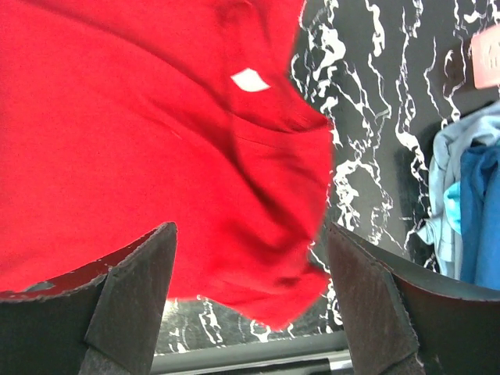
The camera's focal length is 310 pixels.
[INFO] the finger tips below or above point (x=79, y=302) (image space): above
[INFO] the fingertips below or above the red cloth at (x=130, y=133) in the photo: below
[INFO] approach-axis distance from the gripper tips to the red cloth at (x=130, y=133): 0.187 m
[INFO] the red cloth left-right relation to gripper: left
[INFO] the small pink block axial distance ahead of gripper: 0.249 m
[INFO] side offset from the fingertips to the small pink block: 0.252 m right
